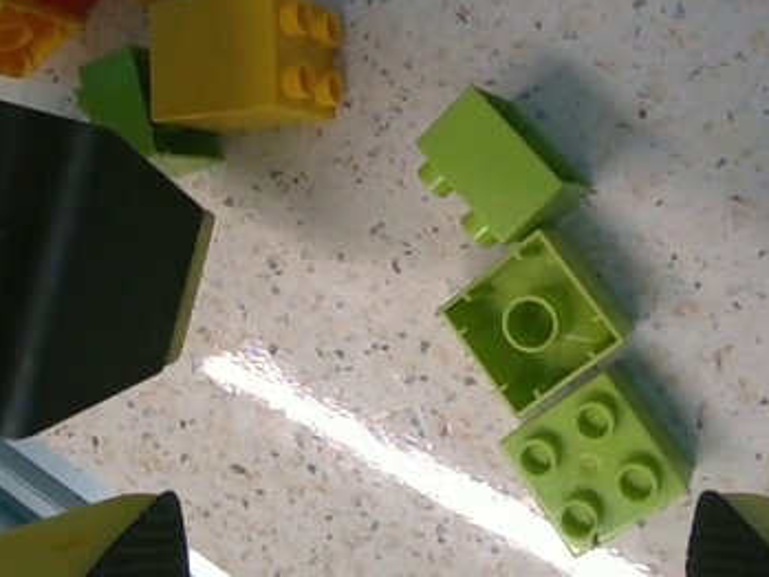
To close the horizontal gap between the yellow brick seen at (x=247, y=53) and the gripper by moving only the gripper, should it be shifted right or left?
left

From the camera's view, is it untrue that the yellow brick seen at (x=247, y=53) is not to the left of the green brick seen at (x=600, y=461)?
yes

